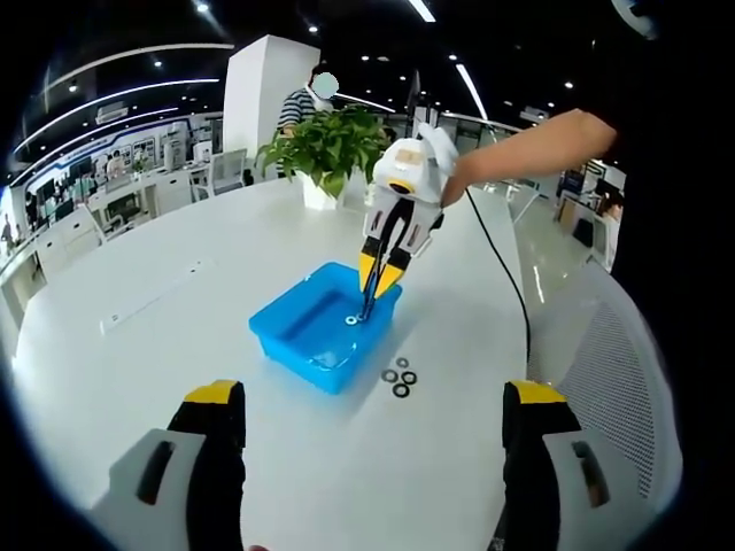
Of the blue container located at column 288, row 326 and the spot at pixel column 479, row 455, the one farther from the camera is the blue container located at column 288, row 326.
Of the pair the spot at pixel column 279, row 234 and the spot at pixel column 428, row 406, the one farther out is the spot at pixel column 279, row 234.
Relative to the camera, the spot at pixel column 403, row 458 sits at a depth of 18 cm.
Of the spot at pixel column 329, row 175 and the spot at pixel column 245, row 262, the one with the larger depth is the spot at pixel column 329, row 175.
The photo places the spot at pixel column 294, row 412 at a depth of 21 cm.
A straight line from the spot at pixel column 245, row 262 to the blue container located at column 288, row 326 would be 22 cm long.
